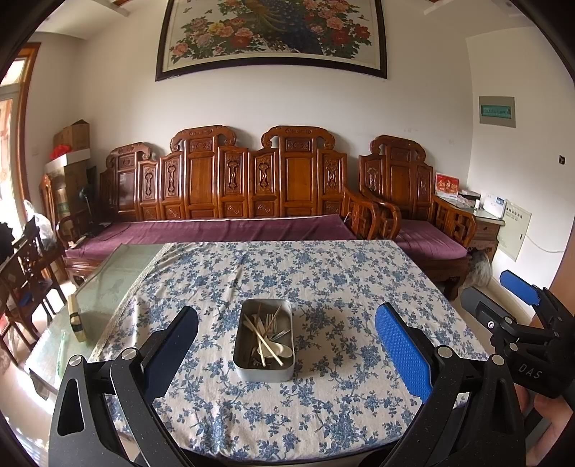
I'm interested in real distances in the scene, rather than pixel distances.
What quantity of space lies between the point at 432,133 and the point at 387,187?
71.5 cm

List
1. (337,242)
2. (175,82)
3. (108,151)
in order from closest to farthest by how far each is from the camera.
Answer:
1. (337,242)
2. (175,82)
3. (108,151)

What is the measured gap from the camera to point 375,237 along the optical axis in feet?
3.53

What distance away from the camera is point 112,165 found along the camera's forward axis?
4.491ft

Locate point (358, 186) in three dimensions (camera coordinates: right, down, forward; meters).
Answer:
(0.539, -0.439, 1.574)

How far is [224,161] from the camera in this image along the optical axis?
1.44 m

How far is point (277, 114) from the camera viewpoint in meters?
1.38

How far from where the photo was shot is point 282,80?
1268 millimetres

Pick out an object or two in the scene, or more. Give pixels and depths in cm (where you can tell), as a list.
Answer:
- blue-flowered tablecloth (323,287): 67.5 cm
- small bottle (76,320)
- grey metal tin (264,363): 37.9 cm

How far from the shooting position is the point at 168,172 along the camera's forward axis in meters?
1.44

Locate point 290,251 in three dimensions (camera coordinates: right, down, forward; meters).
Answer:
(0.012, 0.026, 0.875)

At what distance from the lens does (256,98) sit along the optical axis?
132.3 cm

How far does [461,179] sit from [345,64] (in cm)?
148.5

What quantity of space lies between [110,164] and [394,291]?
2181 millimetres

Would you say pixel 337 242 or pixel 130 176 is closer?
pixel 337 242

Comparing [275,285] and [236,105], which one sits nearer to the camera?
[275,285]

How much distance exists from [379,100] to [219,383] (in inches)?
74.47

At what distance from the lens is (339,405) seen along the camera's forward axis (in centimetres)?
33.5
